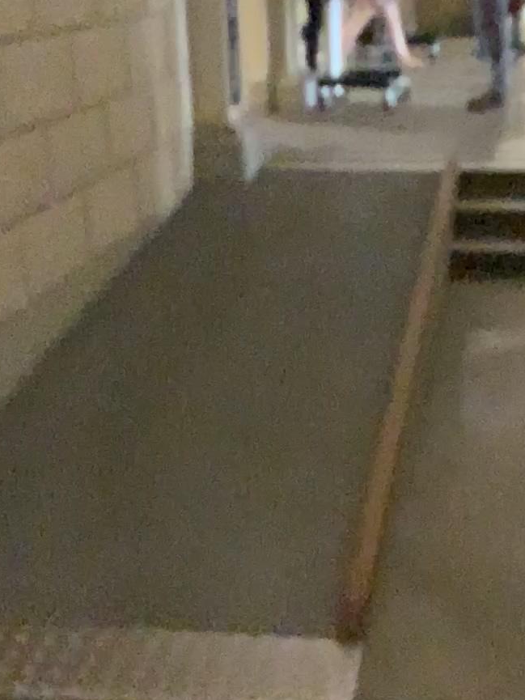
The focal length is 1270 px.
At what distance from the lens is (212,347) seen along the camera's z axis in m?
4.39

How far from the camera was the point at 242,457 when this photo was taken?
3632 mm

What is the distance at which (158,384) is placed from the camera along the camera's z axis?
13.6 ft

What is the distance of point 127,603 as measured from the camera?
2977 millimetres

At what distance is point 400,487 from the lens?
3606 mm

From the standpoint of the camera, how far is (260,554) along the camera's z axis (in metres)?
3.14

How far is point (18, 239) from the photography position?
13.9ft
